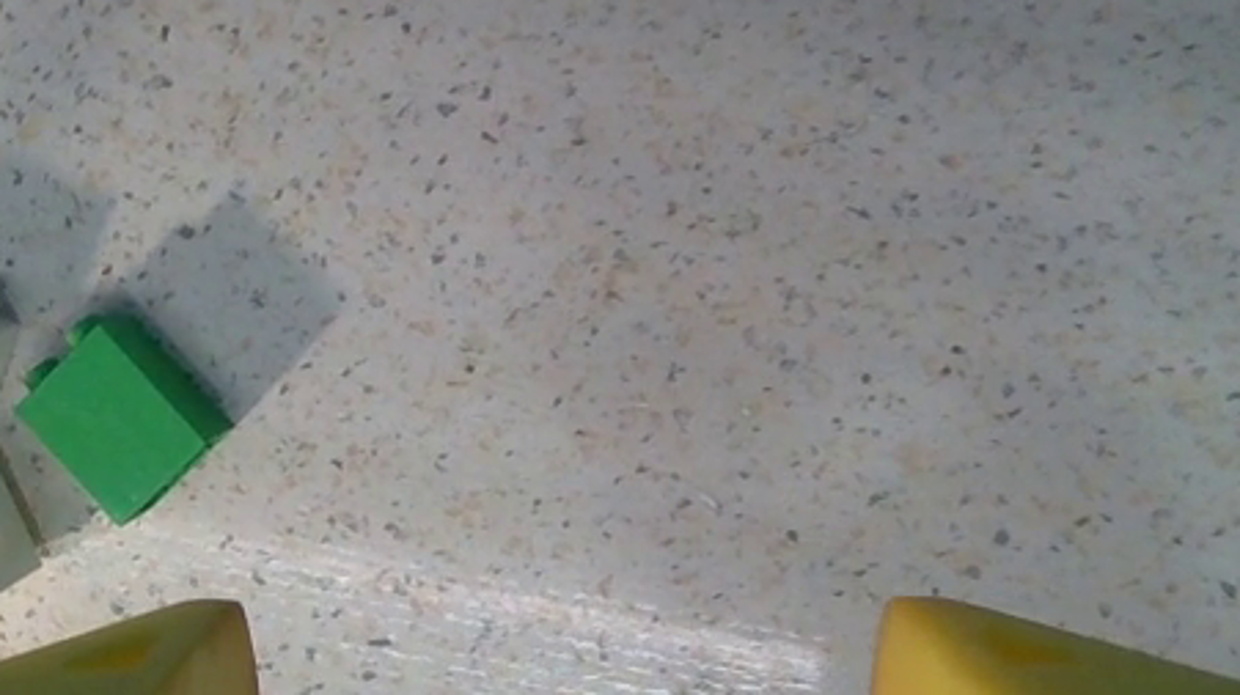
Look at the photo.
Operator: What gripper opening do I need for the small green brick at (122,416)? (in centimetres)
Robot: 4.0 cm.
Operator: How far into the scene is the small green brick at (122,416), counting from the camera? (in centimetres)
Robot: 25.1 cm.
